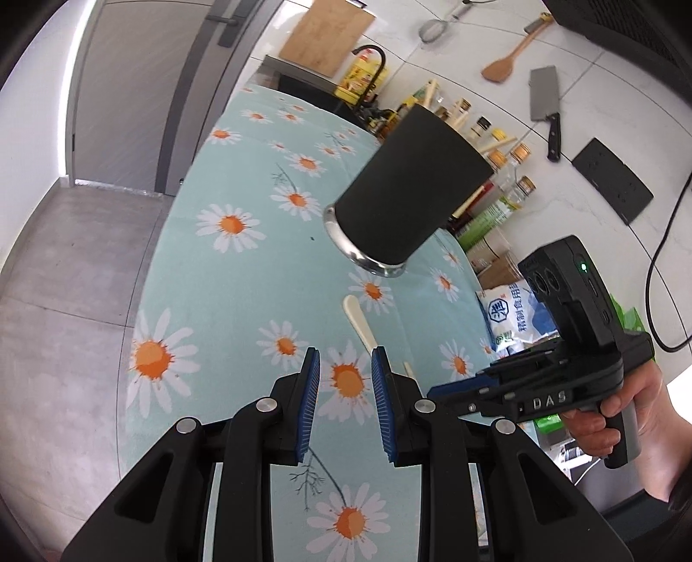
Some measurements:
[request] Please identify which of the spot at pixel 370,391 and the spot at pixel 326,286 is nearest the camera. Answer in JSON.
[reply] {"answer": "spot at pixel 370,391"}
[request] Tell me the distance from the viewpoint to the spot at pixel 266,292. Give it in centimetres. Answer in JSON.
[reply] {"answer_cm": 19.5}
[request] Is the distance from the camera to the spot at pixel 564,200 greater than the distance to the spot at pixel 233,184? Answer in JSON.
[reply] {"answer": true}
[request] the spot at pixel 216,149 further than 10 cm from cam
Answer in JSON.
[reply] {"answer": true}
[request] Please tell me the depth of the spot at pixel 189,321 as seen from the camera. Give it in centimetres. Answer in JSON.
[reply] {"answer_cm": 14.7}
